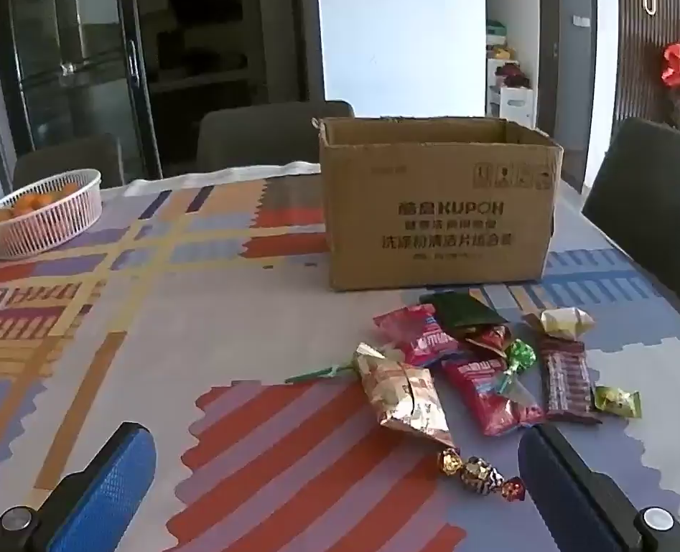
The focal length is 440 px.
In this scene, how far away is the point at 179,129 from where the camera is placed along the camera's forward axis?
2609 mm

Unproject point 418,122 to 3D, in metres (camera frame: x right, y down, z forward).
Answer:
(0.092, -0.182, 0.494)

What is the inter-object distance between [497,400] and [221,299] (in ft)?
0.958

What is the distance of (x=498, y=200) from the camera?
39.5cm

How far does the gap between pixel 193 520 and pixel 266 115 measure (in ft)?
2.960

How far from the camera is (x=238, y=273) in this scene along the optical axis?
49.5cm

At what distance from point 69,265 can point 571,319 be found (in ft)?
2.058

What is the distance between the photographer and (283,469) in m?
0.268

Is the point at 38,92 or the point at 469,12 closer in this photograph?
the point at 469,12

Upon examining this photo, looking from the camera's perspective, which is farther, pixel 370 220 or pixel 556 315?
pixel 370 220

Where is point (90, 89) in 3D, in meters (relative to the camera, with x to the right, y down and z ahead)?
(-1.067, -0.819, 1.560)

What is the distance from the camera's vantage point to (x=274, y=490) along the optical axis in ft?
0.832

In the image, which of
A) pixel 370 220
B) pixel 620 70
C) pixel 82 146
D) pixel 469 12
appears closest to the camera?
pixel 370 220

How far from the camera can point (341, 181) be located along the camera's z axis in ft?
1.265

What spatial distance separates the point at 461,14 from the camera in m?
1.351

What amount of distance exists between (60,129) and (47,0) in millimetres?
625

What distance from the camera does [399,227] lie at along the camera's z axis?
16.14 inches
